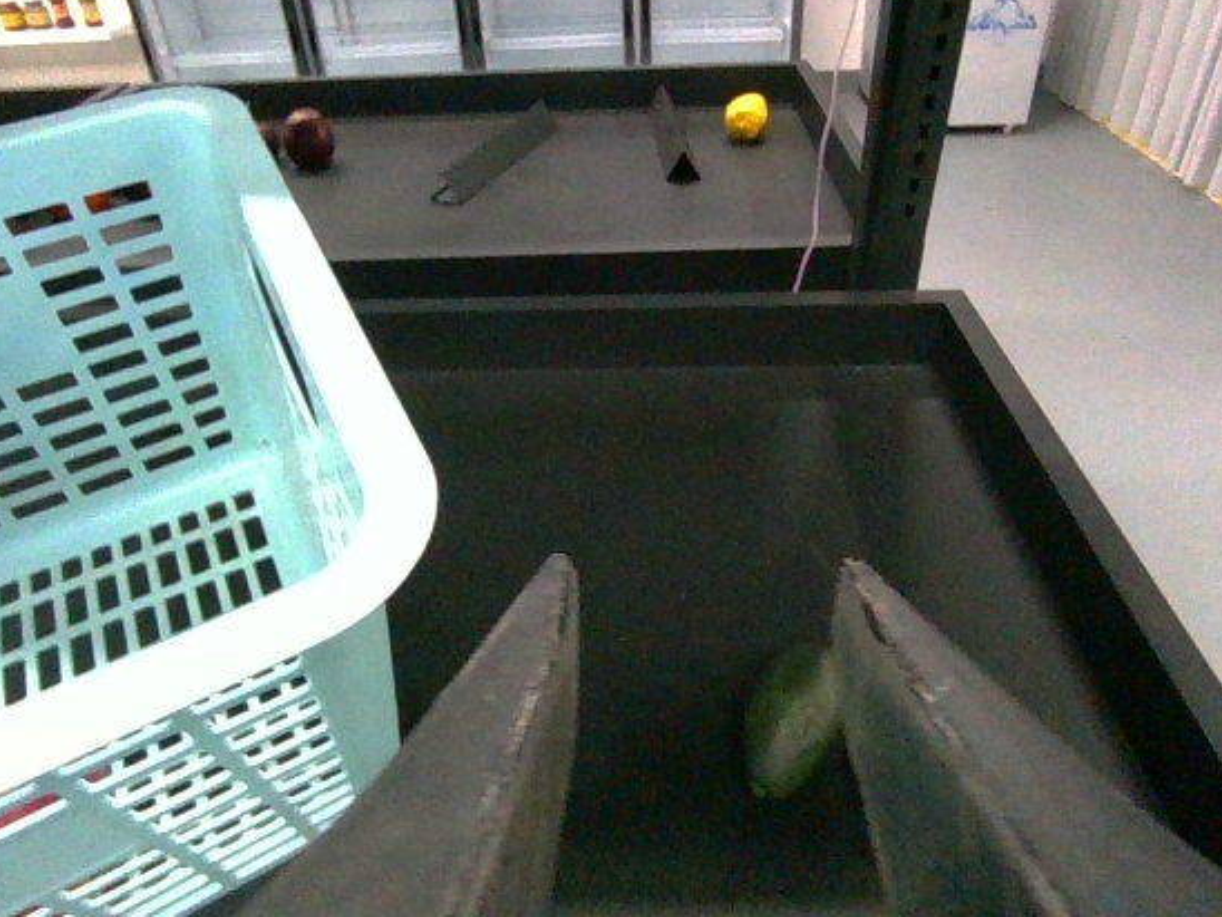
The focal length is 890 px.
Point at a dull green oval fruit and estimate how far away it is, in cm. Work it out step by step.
Location: (792, 724)
Opposite edges: (793, 648), (793, 793)
Size in the image = 793 - 648 = 145 px
Physical size ≈ 8.2 cm
Depth = focal length · physical size / size in the image = 890 · 8.2 / 145 = 50.3 cm
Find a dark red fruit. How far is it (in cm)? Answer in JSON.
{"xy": [308, 139], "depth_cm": 132.3}
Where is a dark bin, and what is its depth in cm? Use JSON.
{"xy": [1033, 451], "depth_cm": 65.5}
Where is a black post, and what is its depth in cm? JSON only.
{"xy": [922, 70], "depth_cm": 75.1}
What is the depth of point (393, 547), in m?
0.19
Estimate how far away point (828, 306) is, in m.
0.84
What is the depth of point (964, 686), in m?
0.08
